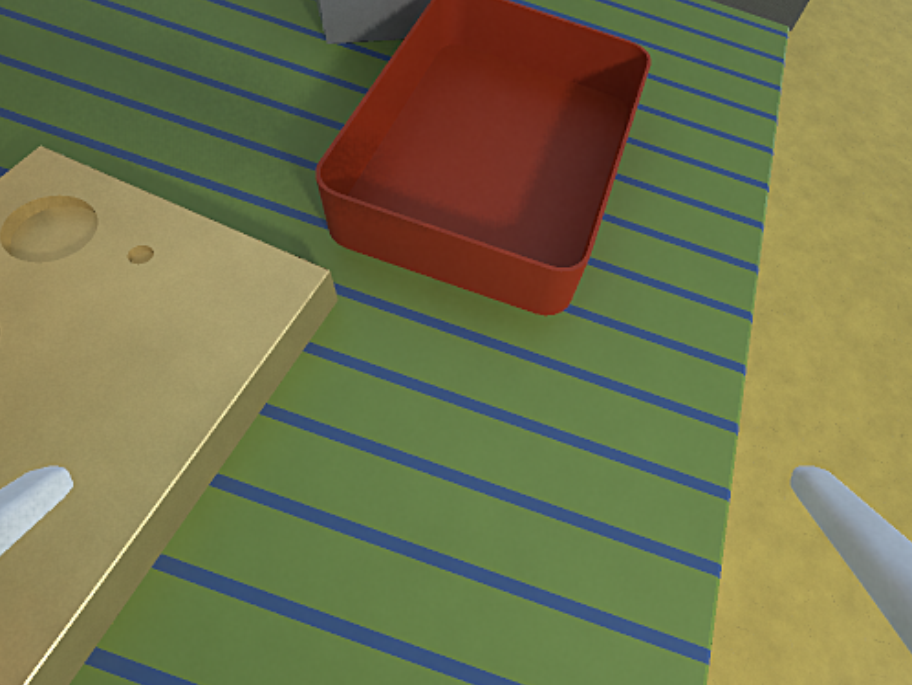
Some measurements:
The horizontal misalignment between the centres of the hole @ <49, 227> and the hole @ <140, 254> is 30 millimetres.
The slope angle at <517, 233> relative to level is 0 degrees.
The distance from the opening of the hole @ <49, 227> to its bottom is 5 millimetres.
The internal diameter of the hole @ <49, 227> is 27 millimetres.
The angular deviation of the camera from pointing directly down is 29 degrees.
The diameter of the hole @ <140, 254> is 8 millimetres.
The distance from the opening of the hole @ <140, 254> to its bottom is 3 millimetres.
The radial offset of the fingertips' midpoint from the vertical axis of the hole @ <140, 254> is 134 millimetres.
